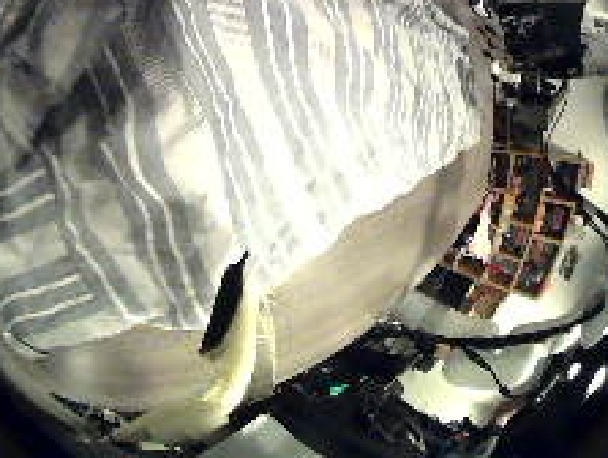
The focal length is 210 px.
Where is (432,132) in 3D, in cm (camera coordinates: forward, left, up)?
(22.9, -17.6, 11.7)

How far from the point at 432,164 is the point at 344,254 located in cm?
17.6

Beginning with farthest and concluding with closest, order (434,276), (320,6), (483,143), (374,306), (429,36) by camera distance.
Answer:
(434,276)
(483,143)
(374,306)
(429,36)
(320,6)

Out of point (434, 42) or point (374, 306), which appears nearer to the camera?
point (434, 42)

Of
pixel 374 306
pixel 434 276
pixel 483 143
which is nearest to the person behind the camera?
pixel 374 306

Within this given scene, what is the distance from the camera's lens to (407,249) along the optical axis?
0.330 metres

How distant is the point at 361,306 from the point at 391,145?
0.768ft

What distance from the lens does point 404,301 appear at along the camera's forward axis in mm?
507

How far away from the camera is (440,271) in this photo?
2.154 meters

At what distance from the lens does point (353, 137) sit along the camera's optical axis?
158mm

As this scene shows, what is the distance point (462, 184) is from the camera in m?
0.418

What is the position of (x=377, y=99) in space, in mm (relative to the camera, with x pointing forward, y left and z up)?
(156, -70, 113)

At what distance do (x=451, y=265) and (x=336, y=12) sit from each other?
292.2 centimetres

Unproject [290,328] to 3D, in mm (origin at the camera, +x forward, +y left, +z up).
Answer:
(239, 15, -116)

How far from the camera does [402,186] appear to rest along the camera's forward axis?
22.3 centimetres

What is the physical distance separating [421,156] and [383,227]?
0.103 meters

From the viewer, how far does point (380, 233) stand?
0.263 metres

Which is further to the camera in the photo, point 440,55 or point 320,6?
point 440,55

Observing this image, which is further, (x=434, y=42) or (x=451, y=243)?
(x=451, y=243)

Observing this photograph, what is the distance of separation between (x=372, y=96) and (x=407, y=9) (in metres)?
0.125

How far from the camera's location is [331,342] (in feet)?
1.015

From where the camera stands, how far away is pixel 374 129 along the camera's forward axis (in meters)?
0.169

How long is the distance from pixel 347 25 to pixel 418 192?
25.2cm
